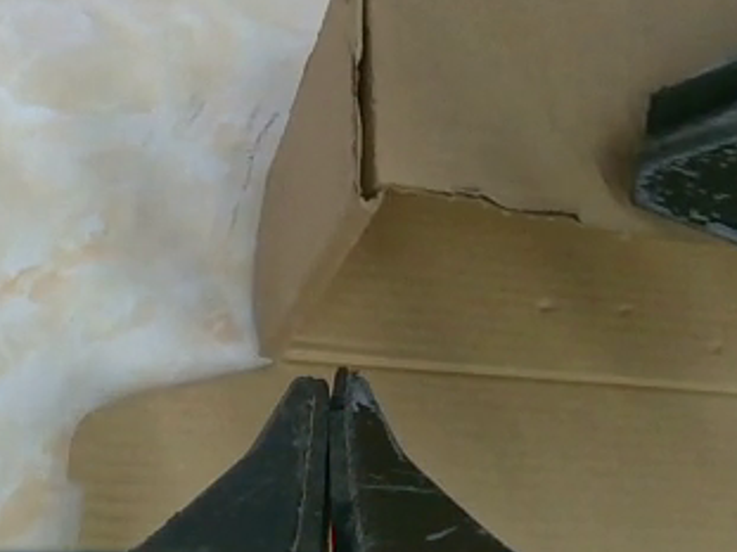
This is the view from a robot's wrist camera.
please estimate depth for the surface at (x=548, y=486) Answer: Roughly 9.2 in from the viewpoint.
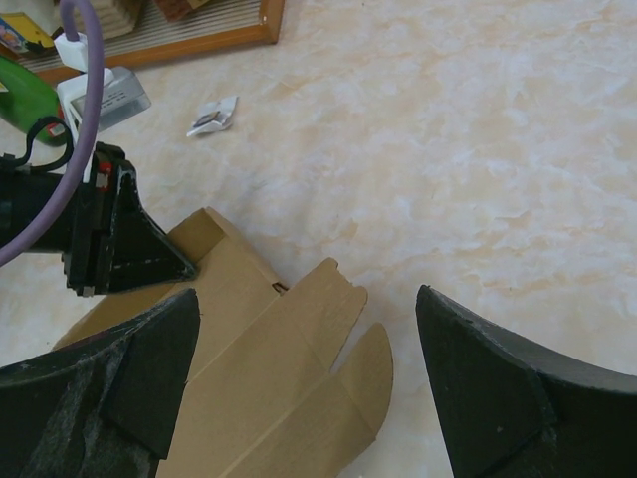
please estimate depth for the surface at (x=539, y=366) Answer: Roughly 3.0 in from the viewpoint.
